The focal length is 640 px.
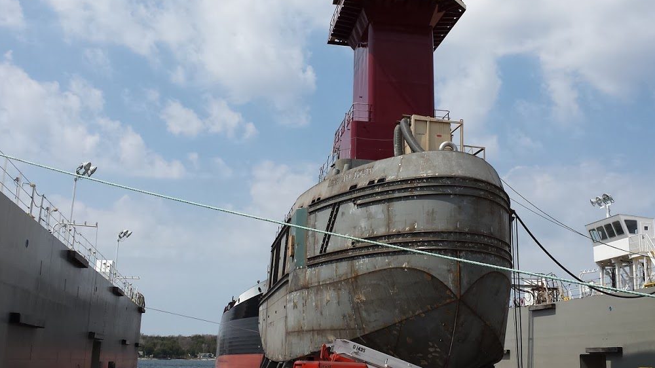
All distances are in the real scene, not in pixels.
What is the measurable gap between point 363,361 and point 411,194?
3.52m

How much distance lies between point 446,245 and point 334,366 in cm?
348

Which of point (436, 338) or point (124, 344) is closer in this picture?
point (436, 338)

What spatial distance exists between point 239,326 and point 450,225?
30.2m

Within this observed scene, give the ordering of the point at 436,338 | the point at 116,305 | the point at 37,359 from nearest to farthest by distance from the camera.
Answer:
the point at 436,338, the point at 37,359, the point at 116,305

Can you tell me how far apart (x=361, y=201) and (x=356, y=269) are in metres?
1.35

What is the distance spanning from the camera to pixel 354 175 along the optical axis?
1333 cm

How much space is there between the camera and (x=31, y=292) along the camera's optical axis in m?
14.0

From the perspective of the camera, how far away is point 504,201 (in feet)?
42.4

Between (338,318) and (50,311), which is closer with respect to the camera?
(338,318)

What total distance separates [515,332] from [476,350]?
1187cm

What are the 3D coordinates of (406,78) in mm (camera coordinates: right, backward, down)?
(2279, -18127, -3046)

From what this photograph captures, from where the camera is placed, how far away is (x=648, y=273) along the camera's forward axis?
2242 centimetres

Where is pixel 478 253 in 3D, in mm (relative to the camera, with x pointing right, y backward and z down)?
(2825, -11805, 1289)

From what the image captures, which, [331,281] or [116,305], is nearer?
[331,281]

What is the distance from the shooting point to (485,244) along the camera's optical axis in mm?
11957

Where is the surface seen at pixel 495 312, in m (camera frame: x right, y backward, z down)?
(3.24, -12.20, 2.48)

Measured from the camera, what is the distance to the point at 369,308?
12066 mm

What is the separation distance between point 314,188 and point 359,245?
2.92 meters

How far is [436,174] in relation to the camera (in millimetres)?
11946

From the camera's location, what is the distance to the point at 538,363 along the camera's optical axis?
22650 mm

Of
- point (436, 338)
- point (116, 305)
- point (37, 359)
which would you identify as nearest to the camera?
point (436, 338)

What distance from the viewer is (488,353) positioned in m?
12.3
